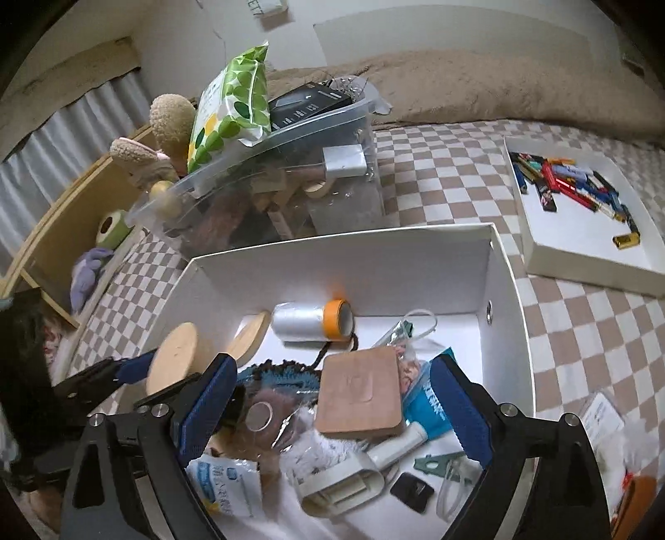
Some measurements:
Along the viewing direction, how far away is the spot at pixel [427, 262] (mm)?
199 mm
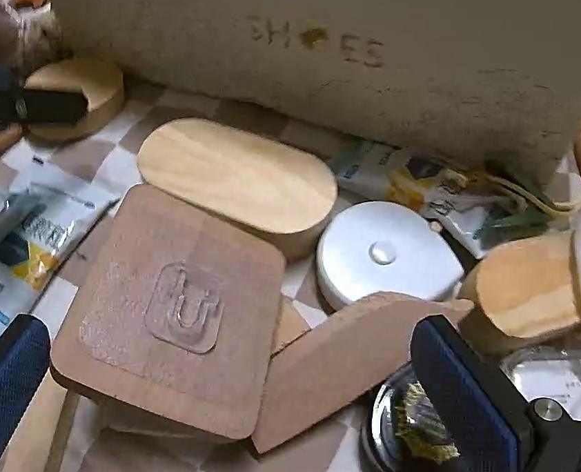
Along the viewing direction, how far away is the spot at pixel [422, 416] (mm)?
127 mm
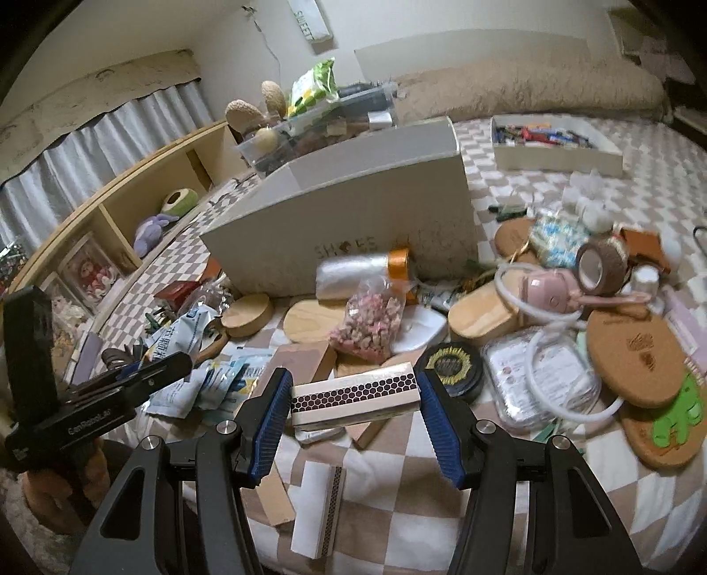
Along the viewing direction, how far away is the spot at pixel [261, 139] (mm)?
471 mm
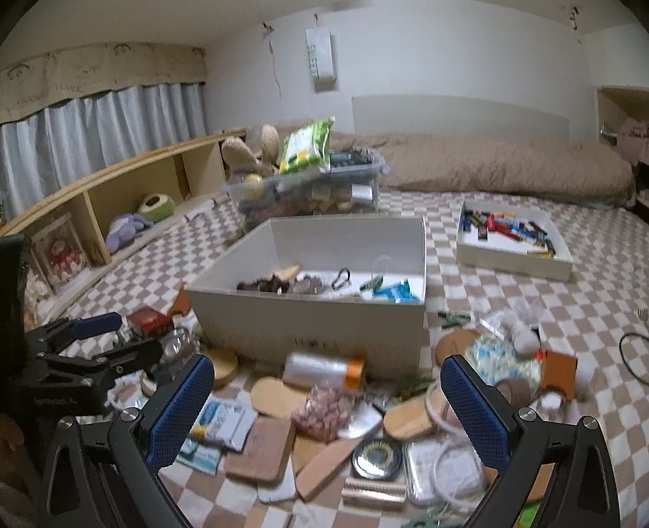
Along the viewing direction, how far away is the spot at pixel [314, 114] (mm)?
1244 mm
